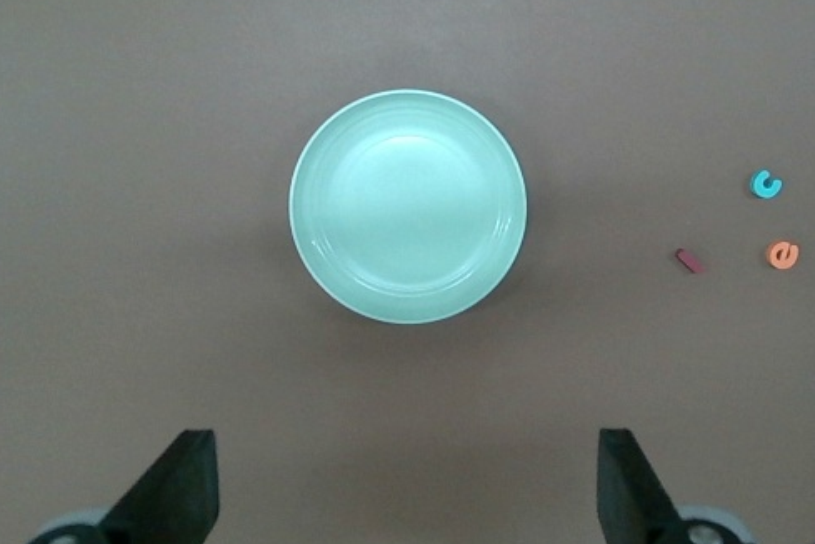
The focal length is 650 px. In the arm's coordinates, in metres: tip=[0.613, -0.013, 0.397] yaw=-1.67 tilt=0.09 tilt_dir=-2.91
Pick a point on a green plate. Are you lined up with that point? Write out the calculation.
Green plate: at (405, 192)
Going straight down, the gripper lands at: (425, 192)
Offset right in the image ≈ -0.017 m
Offset up in the image ≈ 0.000 m
Image right, in the arm's axes = (cos(yaw), sin(yaw)) = (cos(-1.67), sin(-1.67)) = (-0.099, -0.995)
Image up, in the arm's axes = (-sin(yaw), cos(yaw)) = (0.995, -0.099)
Move = offset right * image right + offset up * image up = -0.017 * (-0.099, -0.995) + 0.000 * (0.995, -0.099) = (0.002, 0.017) m
New position = tip + move = (0.613, -0.013) + (0.002, 0.017) = (0.615, 0.004) m
Length of the move = sqrt(0.002^2 + 0.017^2) = 0.017 m
Lined up (within 0.02 m)? 0.017 < 0.02, so yes
